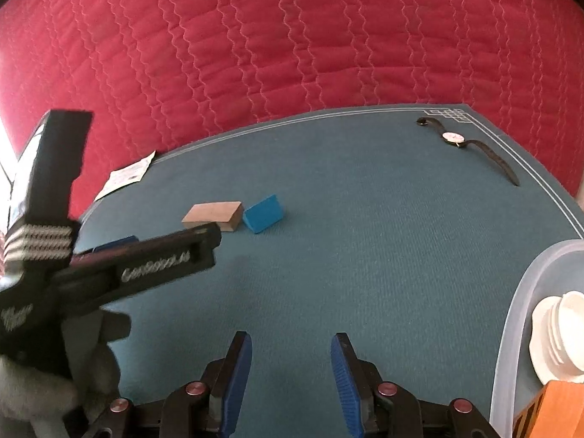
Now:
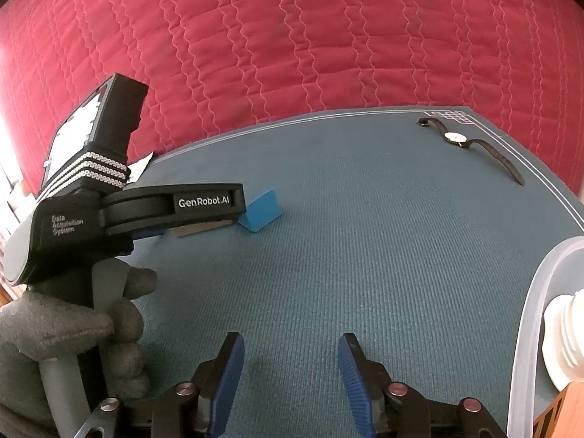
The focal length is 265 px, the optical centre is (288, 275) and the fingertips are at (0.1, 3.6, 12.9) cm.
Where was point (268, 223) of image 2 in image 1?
[272, 225]
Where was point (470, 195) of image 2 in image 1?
[466, 196]
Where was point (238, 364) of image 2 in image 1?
[247, 362]
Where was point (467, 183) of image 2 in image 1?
[463, 184]
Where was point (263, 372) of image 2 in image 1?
[267, 370]
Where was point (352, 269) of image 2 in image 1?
[352, 269]
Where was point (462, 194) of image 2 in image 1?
[458, 195]
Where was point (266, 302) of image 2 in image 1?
[270, 302]
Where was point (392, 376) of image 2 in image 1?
[383, 375]
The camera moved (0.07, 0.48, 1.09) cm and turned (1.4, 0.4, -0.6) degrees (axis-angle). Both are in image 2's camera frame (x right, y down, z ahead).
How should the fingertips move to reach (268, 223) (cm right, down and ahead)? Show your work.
Match in image 1: (272, 225)
Lens distortion: small
With the camera's turn undone = (272, 225) rotated by (-1.4, -0.4, 0.6) degrees = (271, 231)
Shift in y = 231 - 223 = 8 px, too small to triangulate
Depth ≈ 21.3 cm
Right of the camera = (x - centre x) · depth / focal length = (268 - 288) · 21.3 / 265 = -1.6 cm
Down from the camera = (y - centre y) · depth / focal length = (223 - 275) · 21.3 / 265 = -4.2 cm
From the fingertips = (right, down, depth) - fingertips = (-1.6, -4.2, 21.3) - (0.1, 3.6, 12.9) = (-1.7, -7.8, 8.4) cm
Would closing now pinch that exact spot? no
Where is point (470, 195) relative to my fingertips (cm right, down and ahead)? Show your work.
Match in image 1: (466, 196)
Lens distortion: too large to triangulate
Depth ≈ 18.4 cm
Right of the camera ≈ 16.0 cm
Down from the camera ≈ -7.1 cm
From the fingertips = (right, down, depth) - fingertips = (16.0, -7.1, 18.4) - (0.1, 3.6, 12.9) = (15.9, -10.7, 5.5) cm
Would closing now pinch that exact spot? no
